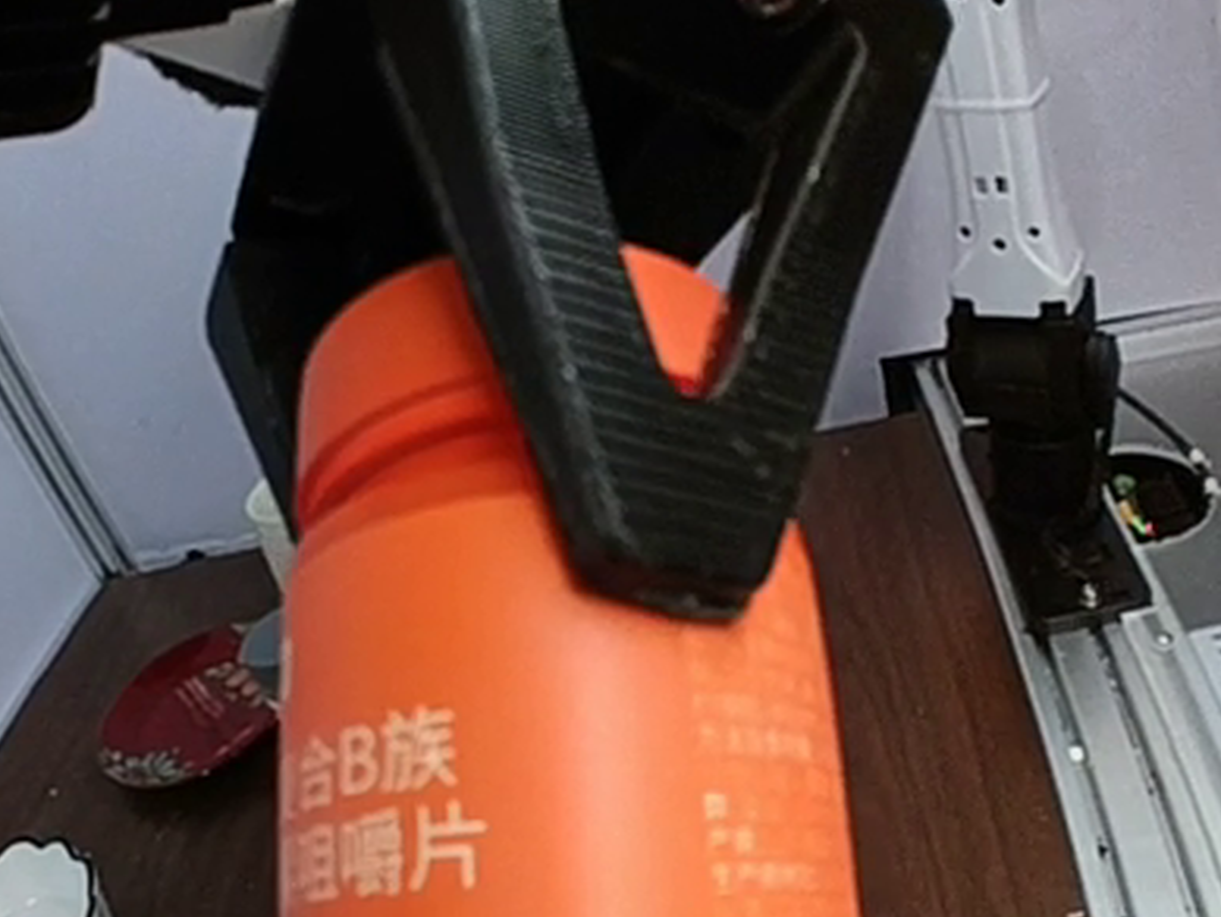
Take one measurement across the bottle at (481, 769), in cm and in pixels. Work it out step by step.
Real size ≈ 4.6 cm
Endpoints: (281, 774), (836, 762)
Size in the image = √((836 − 281)² + (774 − 762)²) = 555 px
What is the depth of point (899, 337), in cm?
73.3
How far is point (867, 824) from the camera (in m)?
0.438
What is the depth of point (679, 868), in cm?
7.1
